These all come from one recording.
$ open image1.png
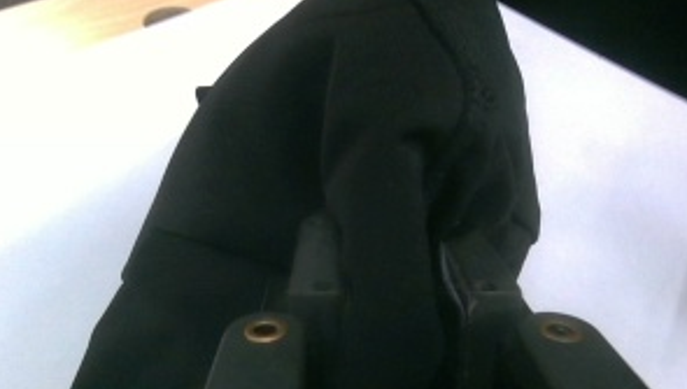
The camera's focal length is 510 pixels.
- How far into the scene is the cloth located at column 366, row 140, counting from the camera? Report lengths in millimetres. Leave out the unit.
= 105
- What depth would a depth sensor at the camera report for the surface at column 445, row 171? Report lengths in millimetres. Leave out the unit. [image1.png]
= 113
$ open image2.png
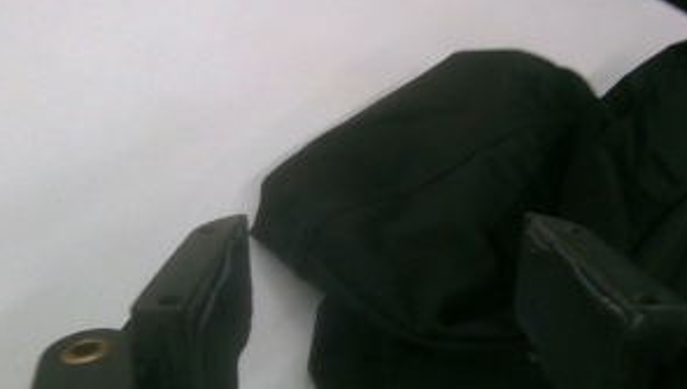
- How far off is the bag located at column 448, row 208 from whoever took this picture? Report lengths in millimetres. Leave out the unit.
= 194
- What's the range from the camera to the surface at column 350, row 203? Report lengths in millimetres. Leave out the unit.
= 187
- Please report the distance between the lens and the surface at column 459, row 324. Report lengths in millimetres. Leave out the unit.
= 173
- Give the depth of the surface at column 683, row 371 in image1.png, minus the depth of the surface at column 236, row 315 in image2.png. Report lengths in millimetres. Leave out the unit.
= 181
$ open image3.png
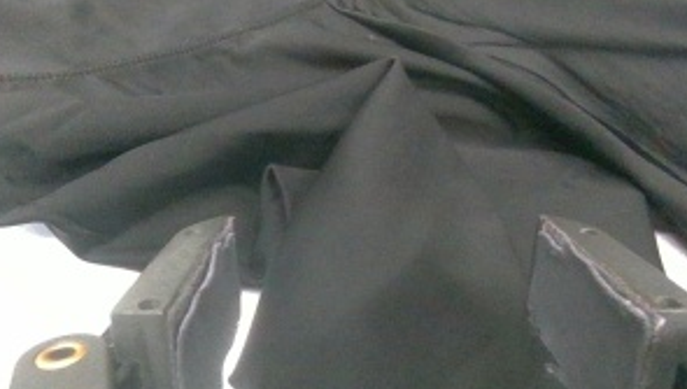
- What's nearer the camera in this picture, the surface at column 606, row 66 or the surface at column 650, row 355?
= surface at column 650, row 355
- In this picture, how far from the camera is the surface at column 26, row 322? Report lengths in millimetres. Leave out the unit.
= 137
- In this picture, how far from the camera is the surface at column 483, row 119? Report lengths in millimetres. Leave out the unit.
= 215
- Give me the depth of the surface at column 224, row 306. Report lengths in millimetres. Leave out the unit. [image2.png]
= 80
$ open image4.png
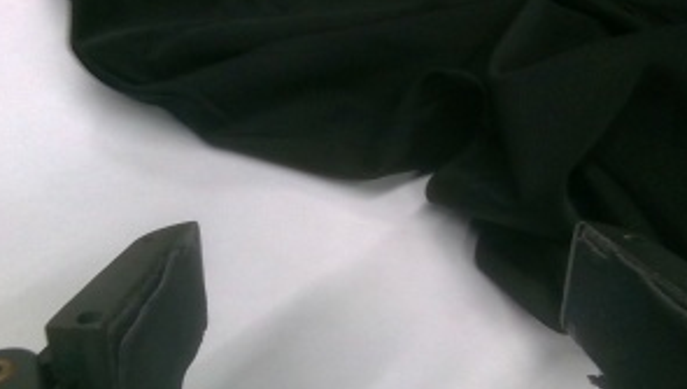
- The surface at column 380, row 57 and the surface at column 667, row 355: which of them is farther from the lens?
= surface at column 380, row 57
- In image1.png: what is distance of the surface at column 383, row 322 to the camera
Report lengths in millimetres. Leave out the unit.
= 87
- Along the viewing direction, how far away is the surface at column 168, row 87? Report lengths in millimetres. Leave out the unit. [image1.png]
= 330
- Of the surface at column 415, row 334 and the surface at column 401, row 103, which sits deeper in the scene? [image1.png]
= surface at column 401, row 103
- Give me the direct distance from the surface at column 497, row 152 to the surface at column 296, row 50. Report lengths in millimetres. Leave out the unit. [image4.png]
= 71
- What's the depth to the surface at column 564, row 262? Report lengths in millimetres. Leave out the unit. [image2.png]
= 84
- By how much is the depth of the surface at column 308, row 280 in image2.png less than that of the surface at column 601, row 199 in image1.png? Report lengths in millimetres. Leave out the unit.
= 158
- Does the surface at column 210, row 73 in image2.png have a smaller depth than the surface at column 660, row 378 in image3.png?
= No
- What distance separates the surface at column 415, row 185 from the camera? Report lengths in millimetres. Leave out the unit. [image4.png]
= 161
